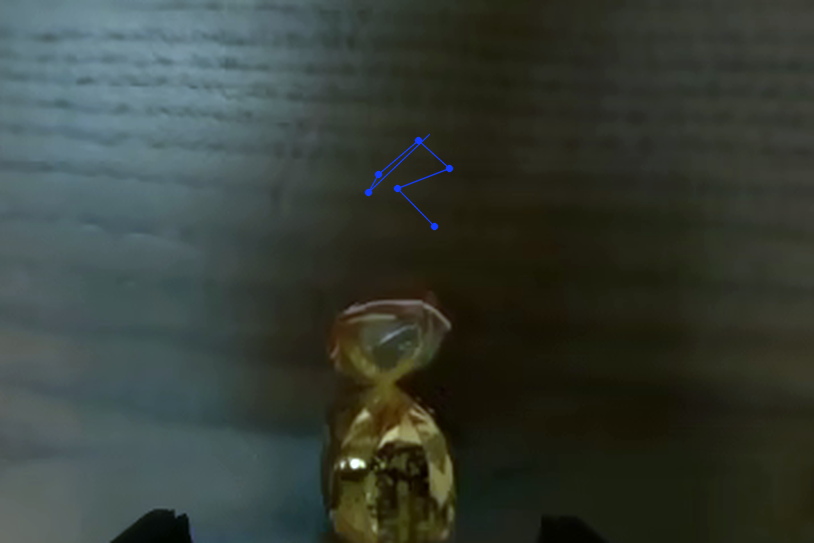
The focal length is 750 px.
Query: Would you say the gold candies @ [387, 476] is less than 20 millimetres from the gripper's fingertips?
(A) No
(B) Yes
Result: (B) Yes
